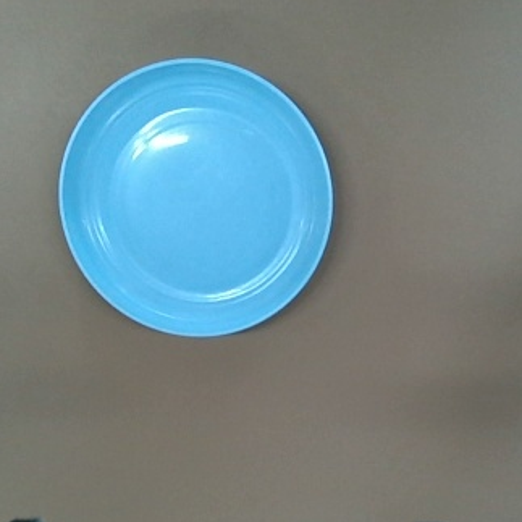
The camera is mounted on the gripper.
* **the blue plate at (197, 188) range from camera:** 46.7 cm
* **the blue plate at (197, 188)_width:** 19.9 cm
